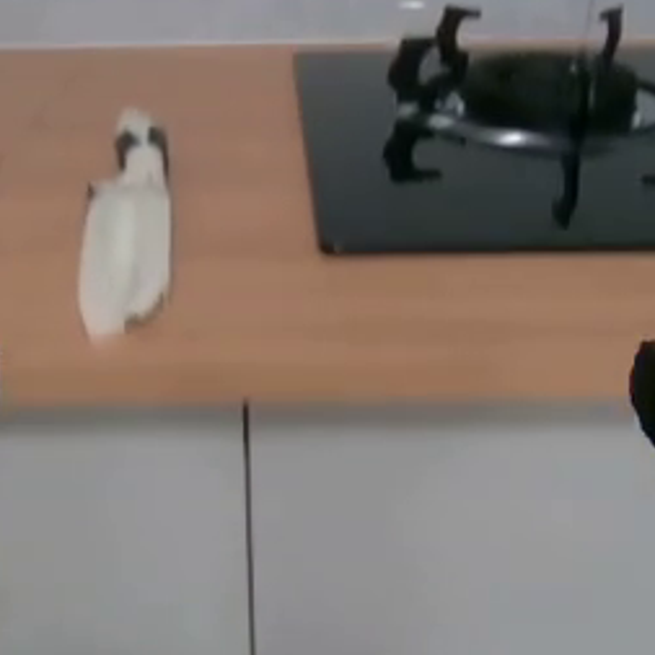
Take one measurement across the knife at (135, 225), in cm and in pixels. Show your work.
Actual size ≈ 4.5 cm
Edges: (83, 223), (171, 227)
Size in pixels = sqrt((171 - 83)^2 + (227 - 223)^2) = 88 px
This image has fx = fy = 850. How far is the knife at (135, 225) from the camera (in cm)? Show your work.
Distance from the camera = focal length * actual size / size in pixels = 850 * 4.5 / 88 = 43.5 cm
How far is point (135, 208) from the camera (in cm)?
43.5
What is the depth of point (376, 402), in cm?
33.9
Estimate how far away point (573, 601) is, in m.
0.440
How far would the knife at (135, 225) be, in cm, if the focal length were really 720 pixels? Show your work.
Distance from the camera = focal length * actual size / size in pixels = 720 * 4.5 / 88 = 36.8 cm
